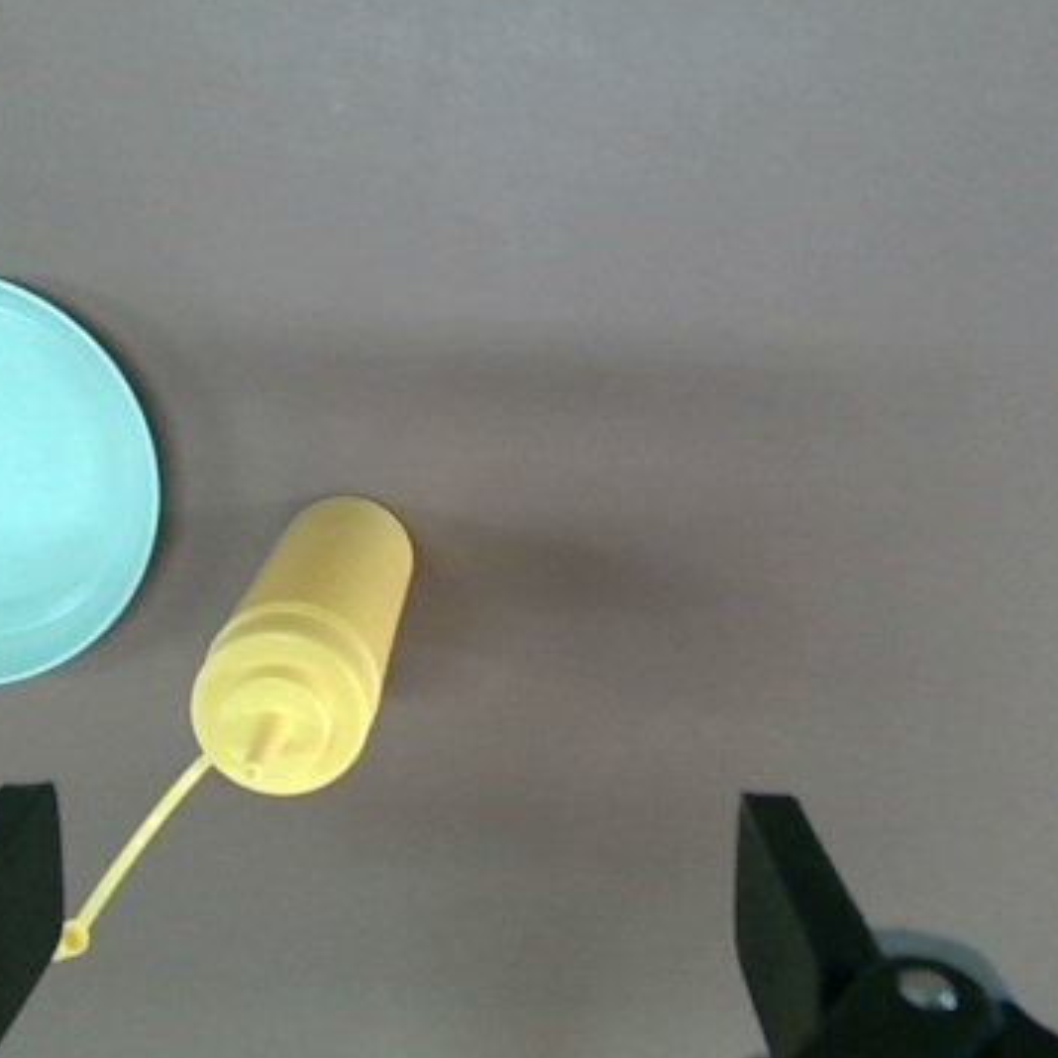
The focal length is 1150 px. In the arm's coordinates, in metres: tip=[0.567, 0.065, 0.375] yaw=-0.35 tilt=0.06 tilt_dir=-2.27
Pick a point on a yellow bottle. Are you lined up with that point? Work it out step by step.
Yellow bottle: at (289, 682)
Where the gripper would land: (469, 389)
Error right in the image ≈ -0.056 m
Error up in the image ≈ -0.071 m
Image right, in the arm's axes = (cos(yaw), sin(yaw)) = (cos(-0.35), sin(-0.35)) = (0.939, -0.343)
Image up, in the arm's axes = (-sin(yaw), cos(yaw)) = (0.343, 0.939)
Move = error right × image right + error up × image up = -0.056 × (0.939, -0.343) + (-0.071) × (0.343, 0.939) = (-0.077, -0.047) m
Goal = tip + move = (0.567, 0.065) + (-0.077, -0.047) = (0.490, 0.018) m
Distance to move = √((-0.077)² + (-0.047)²) = 0.090 m
Lined up (within 0.02 m)? 0.090 ≥ 0.02, so no
